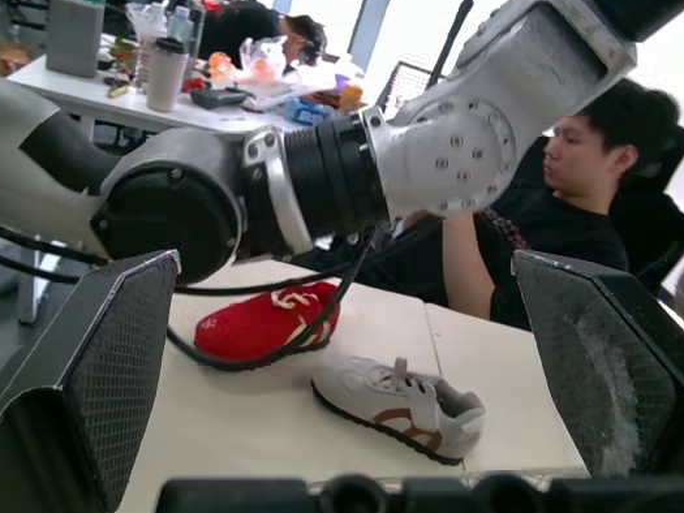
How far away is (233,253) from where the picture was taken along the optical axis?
0.240 m

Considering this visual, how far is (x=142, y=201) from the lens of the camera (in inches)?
8.66

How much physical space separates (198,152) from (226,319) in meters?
0.298

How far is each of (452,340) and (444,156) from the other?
0.450 meters

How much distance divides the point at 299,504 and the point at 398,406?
0.436 meters

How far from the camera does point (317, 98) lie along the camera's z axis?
1.442m

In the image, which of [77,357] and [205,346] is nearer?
[77,357]

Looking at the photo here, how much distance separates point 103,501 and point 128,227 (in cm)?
17.6

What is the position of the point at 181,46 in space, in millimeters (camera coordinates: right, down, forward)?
(-354, -464, 1086)

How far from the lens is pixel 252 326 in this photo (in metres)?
0.502

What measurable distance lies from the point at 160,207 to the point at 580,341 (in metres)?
0.185

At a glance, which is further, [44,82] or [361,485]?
[44,82]

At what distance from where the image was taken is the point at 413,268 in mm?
973

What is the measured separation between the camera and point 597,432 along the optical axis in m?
0.078

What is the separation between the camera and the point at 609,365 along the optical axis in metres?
0.074

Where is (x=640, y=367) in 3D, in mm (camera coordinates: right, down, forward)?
(38, 14, 68)

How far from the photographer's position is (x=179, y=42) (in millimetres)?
1088

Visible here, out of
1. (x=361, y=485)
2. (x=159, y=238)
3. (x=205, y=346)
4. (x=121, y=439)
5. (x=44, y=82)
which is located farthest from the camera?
(x=44, y=82)

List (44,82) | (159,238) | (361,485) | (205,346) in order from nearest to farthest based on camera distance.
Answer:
(361,485), (159,238), (205,346), (44,82)

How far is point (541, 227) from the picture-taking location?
98.2 cm

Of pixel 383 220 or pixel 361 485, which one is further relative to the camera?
pixel 383 220

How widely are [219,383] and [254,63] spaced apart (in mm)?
1212

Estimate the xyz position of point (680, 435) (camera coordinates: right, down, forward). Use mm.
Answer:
(41, 21, 63)
